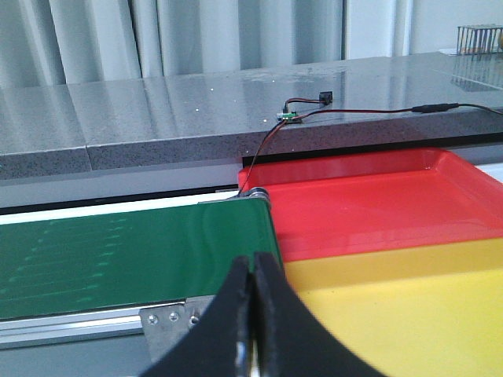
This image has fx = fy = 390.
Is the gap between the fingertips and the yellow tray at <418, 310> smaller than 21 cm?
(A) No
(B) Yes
A

